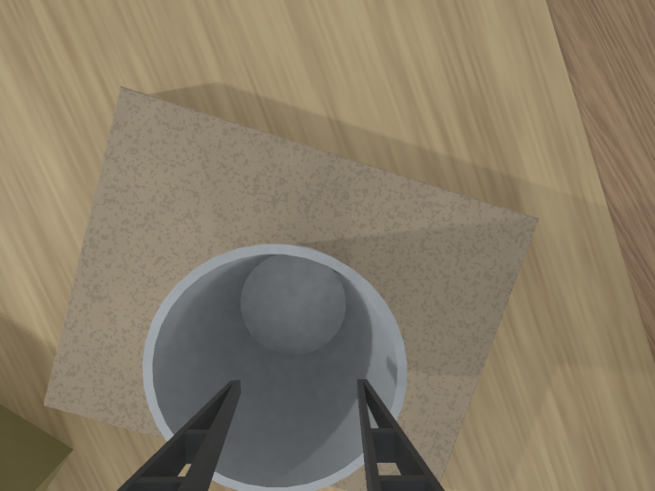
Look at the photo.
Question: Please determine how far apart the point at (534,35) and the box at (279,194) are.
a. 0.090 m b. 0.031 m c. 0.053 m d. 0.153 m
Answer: d

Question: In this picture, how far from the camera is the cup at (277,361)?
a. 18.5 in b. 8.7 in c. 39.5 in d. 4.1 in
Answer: b

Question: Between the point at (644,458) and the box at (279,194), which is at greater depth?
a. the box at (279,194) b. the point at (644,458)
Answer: b

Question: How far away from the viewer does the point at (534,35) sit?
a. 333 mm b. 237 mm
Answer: b

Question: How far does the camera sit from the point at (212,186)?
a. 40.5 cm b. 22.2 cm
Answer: b

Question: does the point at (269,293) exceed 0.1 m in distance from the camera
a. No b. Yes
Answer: b

